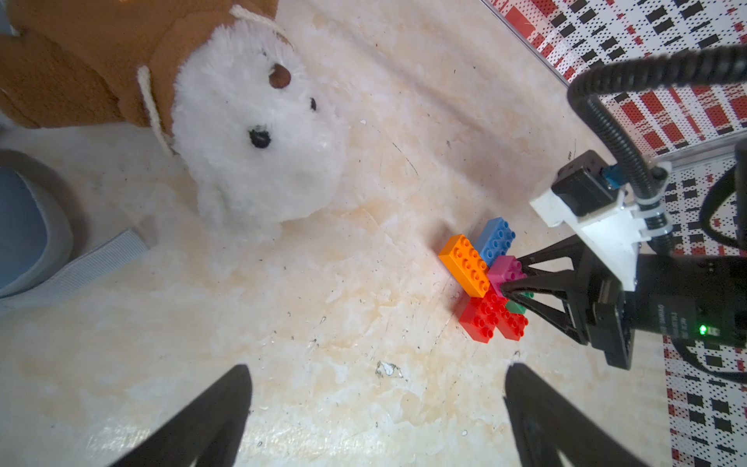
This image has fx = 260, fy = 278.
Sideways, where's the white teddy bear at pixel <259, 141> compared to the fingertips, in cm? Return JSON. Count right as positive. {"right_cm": -7.0}
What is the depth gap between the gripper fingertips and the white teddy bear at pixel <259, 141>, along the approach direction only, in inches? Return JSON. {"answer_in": 4.0}
